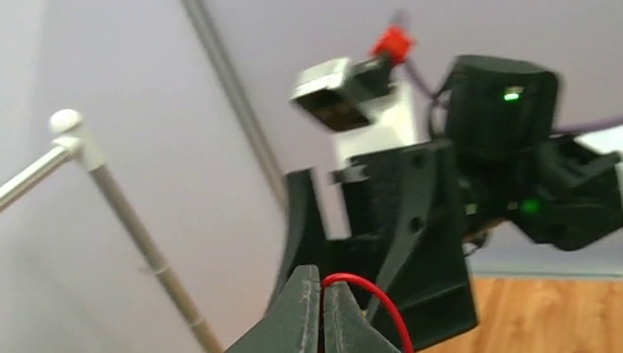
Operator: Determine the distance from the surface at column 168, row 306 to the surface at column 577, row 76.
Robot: 722 millimetres
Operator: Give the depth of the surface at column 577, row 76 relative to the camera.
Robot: 778 millimetres
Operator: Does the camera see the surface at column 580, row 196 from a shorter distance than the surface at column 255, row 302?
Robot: yes
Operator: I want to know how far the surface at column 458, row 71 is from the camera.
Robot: 353 millimetres
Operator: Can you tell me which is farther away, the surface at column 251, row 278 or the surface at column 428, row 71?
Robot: the surface at column 251, row 278
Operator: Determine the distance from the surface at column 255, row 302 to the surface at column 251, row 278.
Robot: 49 millimetres
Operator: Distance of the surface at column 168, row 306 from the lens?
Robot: 898 millimetres
